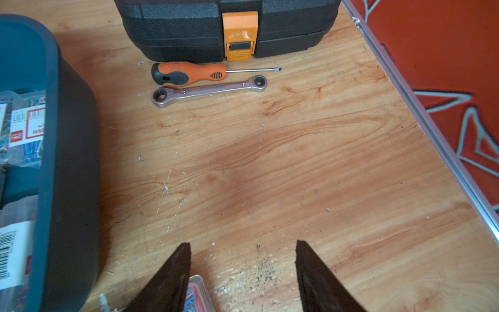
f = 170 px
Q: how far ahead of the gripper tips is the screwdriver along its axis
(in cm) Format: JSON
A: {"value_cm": 15.0}
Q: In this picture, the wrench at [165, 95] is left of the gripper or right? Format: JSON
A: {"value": "left"}
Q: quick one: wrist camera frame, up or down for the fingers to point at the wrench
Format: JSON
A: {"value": "up"}
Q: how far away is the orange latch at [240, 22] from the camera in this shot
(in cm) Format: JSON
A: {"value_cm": 17.9}
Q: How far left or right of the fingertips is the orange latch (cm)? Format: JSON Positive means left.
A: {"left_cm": 0.6}
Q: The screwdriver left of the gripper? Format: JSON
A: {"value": true}
